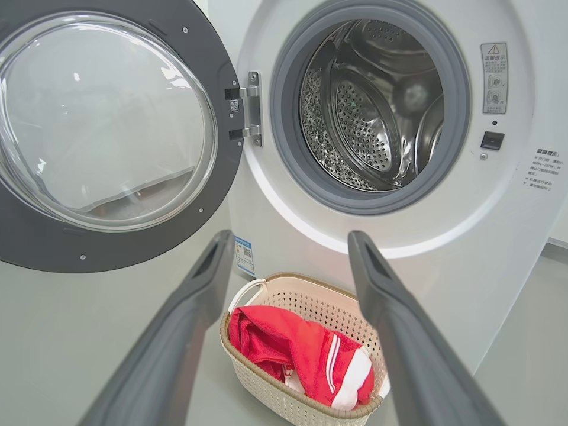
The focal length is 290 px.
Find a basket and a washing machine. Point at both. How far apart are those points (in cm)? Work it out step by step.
Basket: pixel (291, 291), depth ≈ 59.5 cm
Washing machine: pixel (386, 117), depth ≈ 73.4 cm
Gap in the image plane ≈ 47.0 cm
Depth gap = 73.4 − 59.5 = 13.9 cm
Distance = √(gap in the image plane² + depth gap²) = √(47.0² + 13.9²) = 49.0 cm
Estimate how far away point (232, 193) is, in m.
0.650
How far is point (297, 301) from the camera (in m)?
0.597
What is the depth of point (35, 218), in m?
0.357
